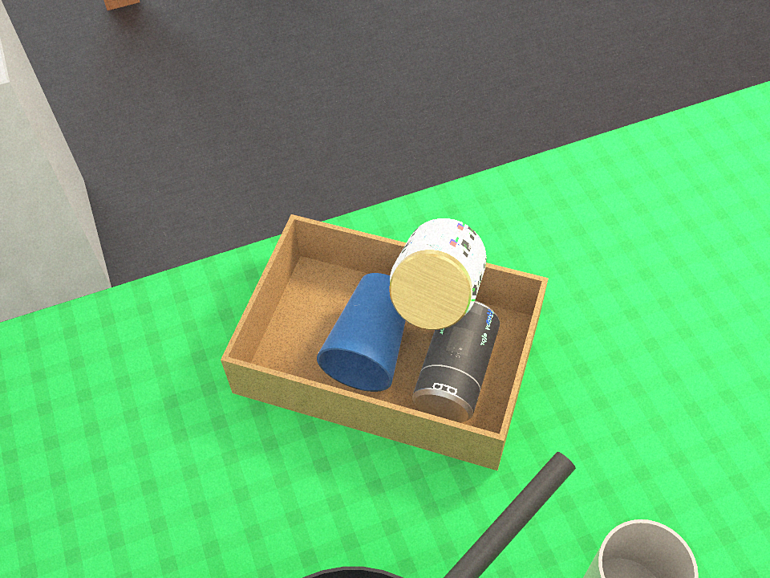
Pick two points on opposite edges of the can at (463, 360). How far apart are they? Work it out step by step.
Actual size ≈ 6.4 cm
Edges: (427, 350), (486, 367)
Size in the image = √((486 − 427)² + (367 − 350)²) = 61 px
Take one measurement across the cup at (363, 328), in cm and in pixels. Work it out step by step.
Actual size ≈ 7.2 cm
Edges: (340, 315), (399, 349)
Size in the image = √((399 − 340)² + (349 − 315)²) = 68 px
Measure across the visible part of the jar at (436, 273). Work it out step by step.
Actual size ≈ 8.5 cm
Edges: (396, 260), (478, 287)
Size in the image = √((478 − 396)² + (287 − 260)²) = 86 px
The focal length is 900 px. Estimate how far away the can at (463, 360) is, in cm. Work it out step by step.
Distance from the camera = focal length × actual size ÷ size in the image = 900 × 6.4 ÷ 61 = 94.4 cm
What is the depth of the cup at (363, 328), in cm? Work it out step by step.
Distance from the camera = focal length × actual size ÷ size in the image = 900 × 7.2 ÷ 68 = 95.3 cm
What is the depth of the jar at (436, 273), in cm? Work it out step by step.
Distance from the camera = focal length × actual size ÷ size in the image = 900 × 8.5 ÷ 86 = 89.0 cm
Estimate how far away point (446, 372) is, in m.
0.922
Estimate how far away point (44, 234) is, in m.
1.962
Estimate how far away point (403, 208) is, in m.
1.130
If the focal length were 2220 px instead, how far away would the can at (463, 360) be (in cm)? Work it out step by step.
Distance from the camera = focal length × actual size ÷ size in the image = 2220 × 6.4 ÷ 61 = 232.9 cm
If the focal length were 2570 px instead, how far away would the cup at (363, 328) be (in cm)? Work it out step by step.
Distance from the camera = focal length × actual size ÷ size in the image = 2570 × 7.2 ÷ 68 = 272.1 cm
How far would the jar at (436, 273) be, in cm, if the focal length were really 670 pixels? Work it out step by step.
Distance from the camera = focal length × actual size ÷ size in the image = 670 × 8.5 ÷ 86 = 66.2 cm
